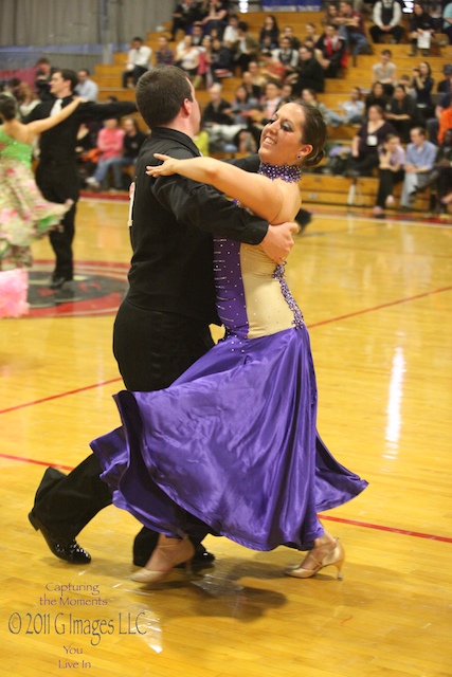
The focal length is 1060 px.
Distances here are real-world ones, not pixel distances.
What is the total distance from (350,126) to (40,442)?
11990 mm

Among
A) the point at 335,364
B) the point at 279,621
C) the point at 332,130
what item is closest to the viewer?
the point at 279,621

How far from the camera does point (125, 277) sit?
9.20 meters

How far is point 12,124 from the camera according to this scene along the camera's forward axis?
7.89m

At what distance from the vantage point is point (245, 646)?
300cm

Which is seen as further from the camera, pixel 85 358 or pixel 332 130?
pixel 332 130

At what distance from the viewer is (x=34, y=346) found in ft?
22.8

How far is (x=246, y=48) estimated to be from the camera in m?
18.3

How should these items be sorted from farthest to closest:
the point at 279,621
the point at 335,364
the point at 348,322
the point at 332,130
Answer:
the point at 332,130 → the point at 348,322 → the point at 335,364 → the point at 279,621

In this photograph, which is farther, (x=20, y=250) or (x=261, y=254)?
(x=20, y=250)

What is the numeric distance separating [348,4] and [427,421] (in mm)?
13647

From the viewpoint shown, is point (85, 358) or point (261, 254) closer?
point (261, 254)

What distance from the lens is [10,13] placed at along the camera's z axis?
21.3m

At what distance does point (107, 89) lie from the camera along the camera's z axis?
19469 mm

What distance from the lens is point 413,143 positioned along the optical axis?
46.2 ft

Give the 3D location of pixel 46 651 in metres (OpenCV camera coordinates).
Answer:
(-0.50, 0.87, 2.96)

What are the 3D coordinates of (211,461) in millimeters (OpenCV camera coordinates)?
(-44, 369, 3166)

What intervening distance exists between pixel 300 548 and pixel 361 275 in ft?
20.9

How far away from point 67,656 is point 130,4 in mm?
19771

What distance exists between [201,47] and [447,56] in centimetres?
443

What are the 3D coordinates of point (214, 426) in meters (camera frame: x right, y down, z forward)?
(-0.04, 0.27, 3.21)

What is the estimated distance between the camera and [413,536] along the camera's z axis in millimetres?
3891

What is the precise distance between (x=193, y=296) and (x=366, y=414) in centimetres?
227
